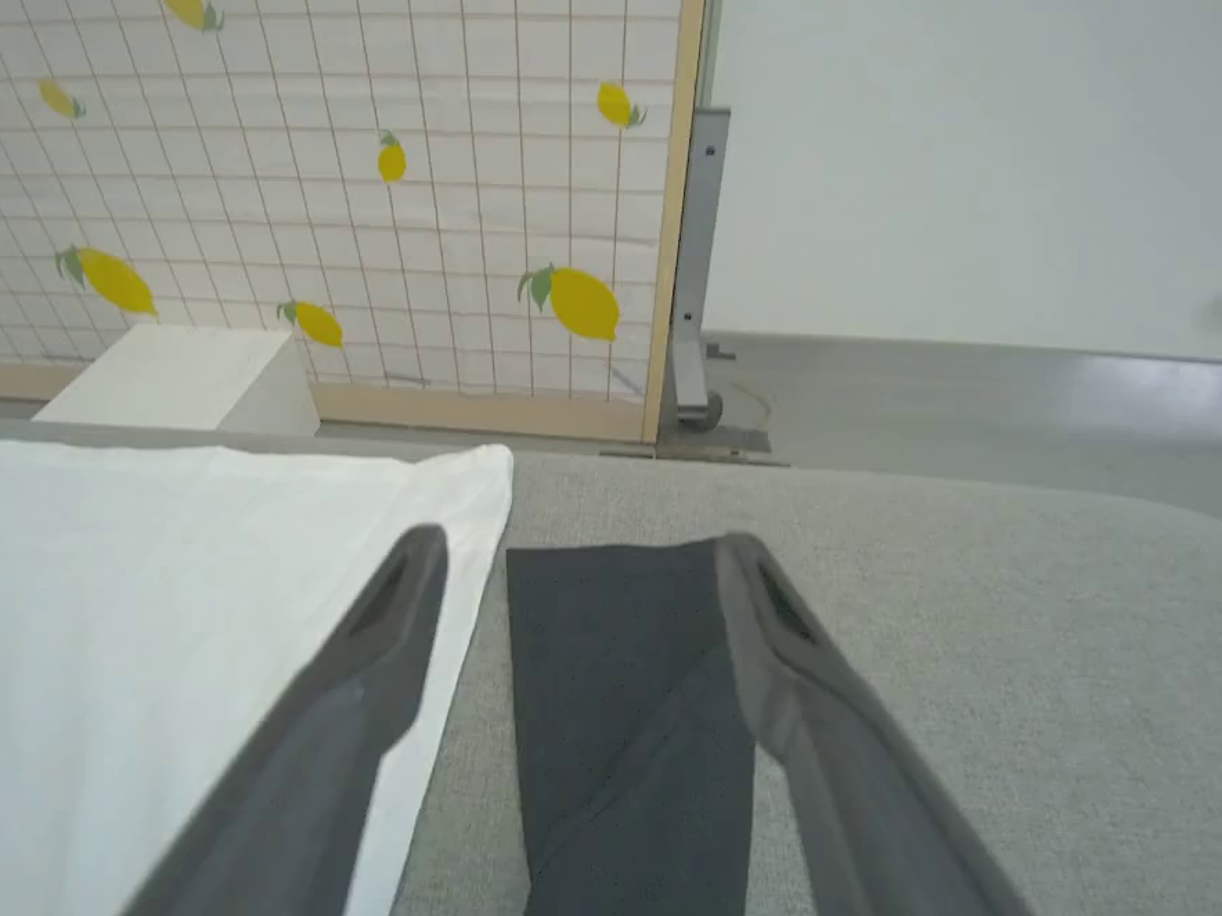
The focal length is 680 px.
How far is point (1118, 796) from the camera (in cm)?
21.8
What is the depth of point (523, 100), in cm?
66.1
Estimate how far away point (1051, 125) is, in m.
0.764
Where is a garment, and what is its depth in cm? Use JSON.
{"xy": [634, 746], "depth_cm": 22.8}
